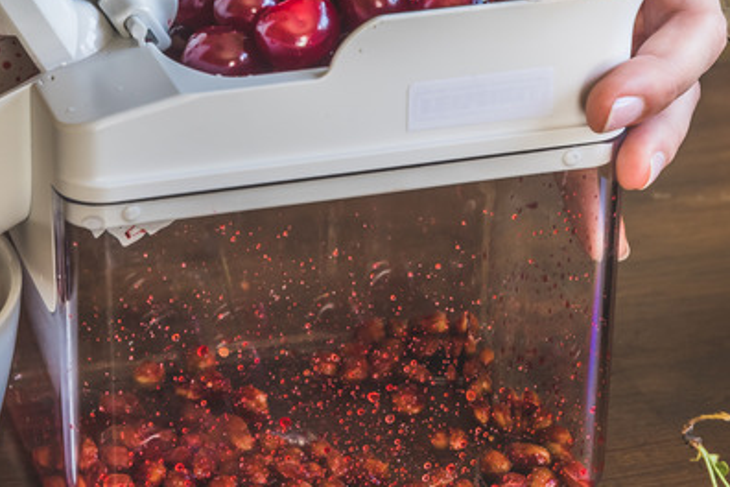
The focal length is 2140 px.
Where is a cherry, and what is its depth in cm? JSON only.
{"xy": [297, 32], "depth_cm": 57.7}
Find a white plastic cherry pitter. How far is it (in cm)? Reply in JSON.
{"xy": [251, 139], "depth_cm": 56.2}
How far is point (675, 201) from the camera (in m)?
0.781
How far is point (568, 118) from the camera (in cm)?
58.4
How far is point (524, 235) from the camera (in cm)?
60.4
